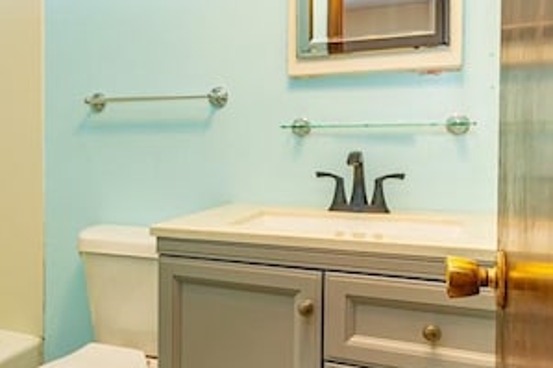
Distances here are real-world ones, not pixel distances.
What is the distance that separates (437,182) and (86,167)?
1160 mm

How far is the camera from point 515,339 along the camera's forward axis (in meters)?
0.61

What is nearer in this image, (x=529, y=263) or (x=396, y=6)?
(x=529, y=263)

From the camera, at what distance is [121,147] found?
1876mm

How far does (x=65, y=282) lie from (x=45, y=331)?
216 mm

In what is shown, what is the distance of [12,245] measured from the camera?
2.01 meters

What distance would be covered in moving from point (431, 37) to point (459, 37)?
2.7 inches

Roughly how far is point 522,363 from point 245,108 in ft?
4.24

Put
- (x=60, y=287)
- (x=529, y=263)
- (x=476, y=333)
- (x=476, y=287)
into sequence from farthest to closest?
(x=60, y=287)
(x=476, y=333)
(x=476, y=287)
(x=529, y=263)

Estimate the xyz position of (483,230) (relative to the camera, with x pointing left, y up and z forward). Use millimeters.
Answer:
(-457, -103, 1345)

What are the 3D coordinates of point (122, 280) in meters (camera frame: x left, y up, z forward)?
(0.48, -0.30, 1.67)

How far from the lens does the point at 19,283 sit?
201cm

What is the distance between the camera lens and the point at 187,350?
1324 mm

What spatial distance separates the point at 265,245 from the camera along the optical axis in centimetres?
125

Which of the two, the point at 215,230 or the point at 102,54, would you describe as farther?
the point at 102,54

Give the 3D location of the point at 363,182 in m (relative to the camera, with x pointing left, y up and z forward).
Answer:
(-0.24, 0.01, 1.62)

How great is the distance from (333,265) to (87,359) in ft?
2.73

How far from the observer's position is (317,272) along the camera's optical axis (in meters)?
1.22

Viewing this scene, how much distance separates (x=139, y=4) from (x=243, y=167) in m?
0.67

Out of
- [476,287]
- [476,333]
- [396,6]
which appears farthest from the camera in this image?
[396,6]

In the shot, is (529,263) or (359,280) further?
(359,280)

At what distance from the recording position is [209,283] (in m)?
1.30

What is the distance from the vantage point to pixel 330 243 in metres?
1.21
